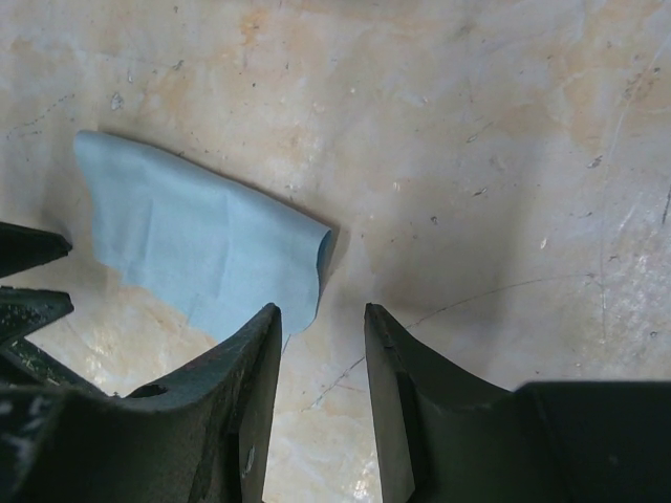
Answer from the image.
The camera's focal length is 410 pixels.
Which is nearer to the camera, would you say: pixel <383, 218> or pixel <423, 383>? pixel <423, 383>
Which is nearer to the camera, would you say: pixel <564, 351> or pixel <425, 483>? pixel <425, 483>
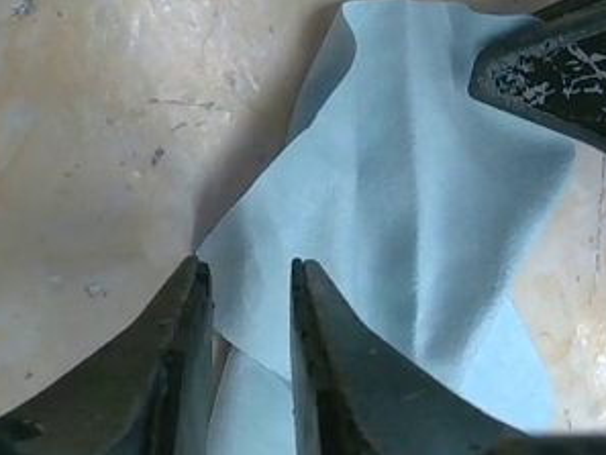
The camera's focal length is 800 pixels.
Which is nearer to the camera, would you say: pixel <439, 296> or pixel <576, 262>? pixel <439, 296>
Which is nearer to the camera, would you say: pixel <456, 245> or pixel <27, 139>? pixel <27, 139>
